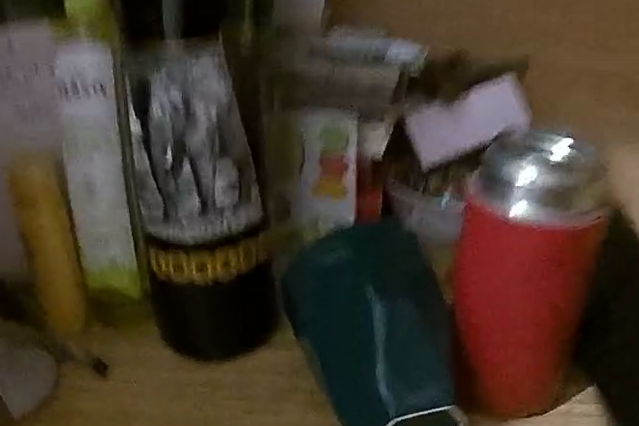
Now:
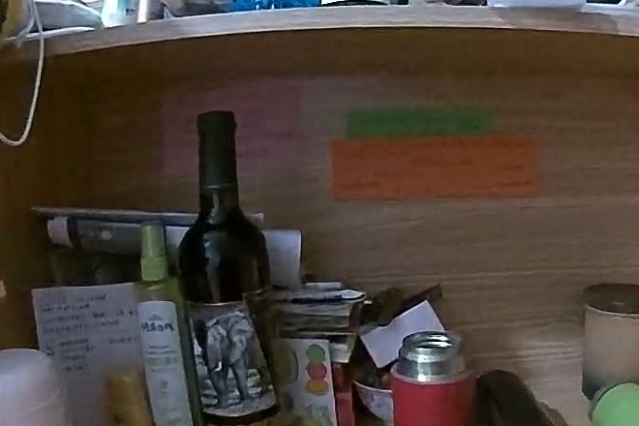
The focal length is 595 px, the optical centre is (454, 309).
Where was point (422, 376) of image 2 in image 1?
[518, 208]
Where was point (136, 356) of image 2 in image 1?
[51, 139]
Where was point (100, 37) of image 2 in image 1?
out of view
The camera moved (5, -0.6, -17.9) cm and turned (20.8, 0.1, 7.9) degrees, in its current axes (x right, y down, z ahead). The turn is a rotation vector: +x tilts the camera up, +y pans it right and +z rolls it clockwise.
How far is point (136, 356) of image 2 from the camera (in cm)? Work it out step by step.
In image 1: (51, 139)
Lens distortion: too large to triangulate
Depth by eye ≈ 43.3 cm
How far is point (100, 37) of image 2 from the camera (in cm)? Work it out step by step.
In image 1: out of view, so can't triangulate
Depth by eye ≈ 31.9 cm
